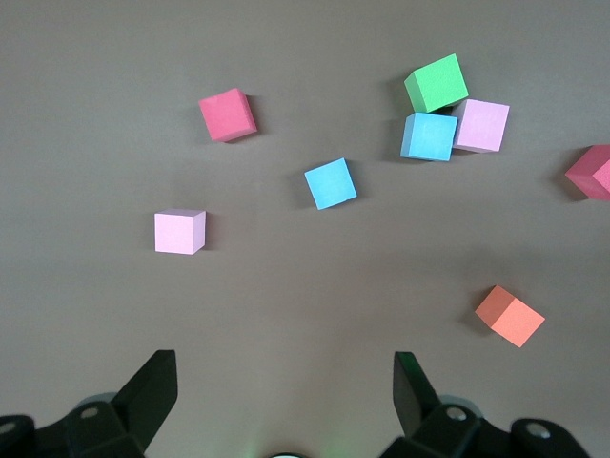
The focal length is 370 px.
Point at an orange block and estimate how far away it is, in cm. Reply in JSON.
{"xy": [502, 312], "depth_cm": 55.8}
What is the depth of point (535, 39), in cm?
54.8
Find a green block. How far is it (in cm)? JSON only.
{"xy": [435, 86], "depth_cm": 50.9}
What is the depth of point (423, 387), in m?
0.12
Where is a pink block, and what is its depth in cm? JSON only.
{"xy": [227, 114], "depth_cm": 53.0}
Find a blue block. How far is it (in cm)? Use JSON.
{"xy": [331, 186], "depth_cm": 54.2}
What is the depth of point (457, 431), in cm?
9.7
